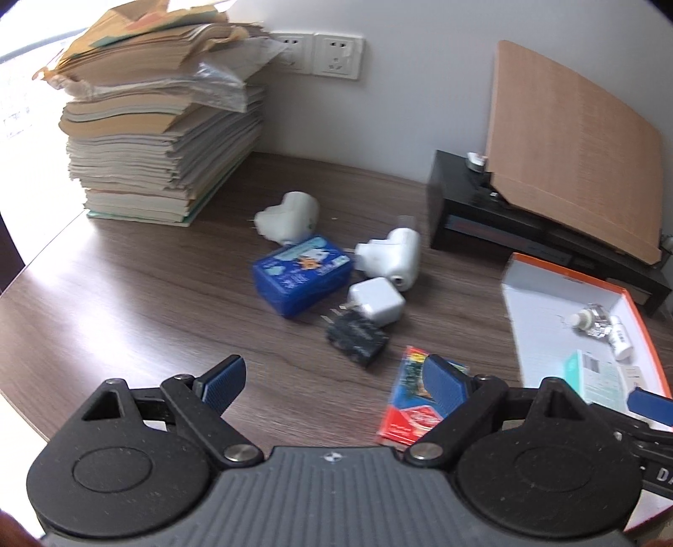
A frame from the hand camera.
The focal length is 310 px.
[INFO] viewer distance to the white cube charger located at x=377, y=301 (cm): 28.6
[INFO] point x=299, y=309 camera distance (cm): 29.8
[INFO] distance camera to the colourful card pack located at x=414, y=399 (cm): 22.9
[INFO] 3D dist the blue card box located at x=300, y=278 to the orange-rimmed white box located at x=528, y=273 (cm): 28.4
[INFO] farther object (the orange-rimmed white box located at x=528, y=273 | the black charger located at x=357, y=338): orange-rimmed white box
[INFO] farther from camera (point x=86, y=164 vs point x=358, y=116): point x=358, y=116
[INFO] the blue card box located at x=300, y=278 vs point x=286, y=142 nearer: blue card box located at x=300, y=278
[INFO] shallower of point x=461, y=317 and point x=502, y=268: point x=461, y=317
